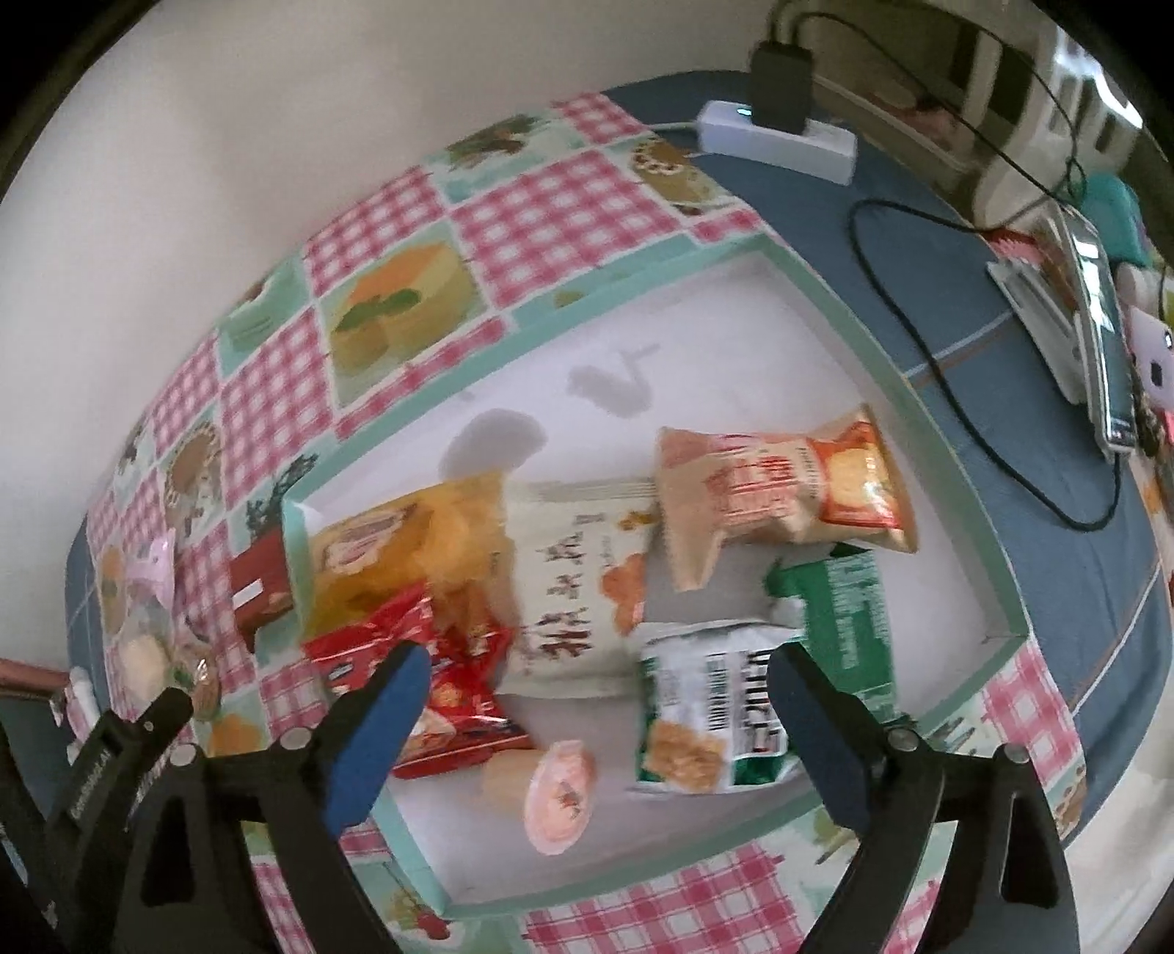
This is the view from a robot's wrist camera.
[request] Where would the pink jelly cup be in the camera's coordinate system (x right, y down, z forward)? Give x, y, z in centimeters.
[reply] (-1.4, 10.0, 13.9)
